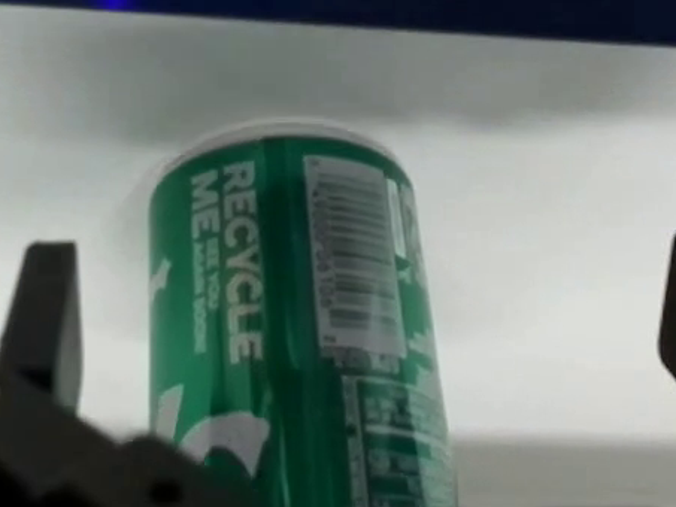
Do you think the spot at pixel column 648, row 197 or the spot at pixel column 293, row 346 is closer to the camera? The spot at pixel column 293, row 346, it seems.
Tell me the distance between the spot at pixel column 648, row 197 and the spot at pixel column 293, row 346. I'd say 0.106m.
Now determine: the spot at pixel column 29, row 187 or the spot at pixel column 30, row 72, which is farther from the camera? The spot at pixel column 29, row 187 lies farther out.
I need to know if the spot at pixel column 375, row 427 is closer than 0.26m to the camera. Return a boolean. true
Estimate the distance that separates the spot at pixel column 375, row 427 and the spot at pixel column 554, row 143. About 0.078m apart.
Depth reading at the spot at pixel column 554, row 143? I'd estimate 0.240m.
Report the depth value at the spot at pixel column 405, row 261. Close to 0.225m.
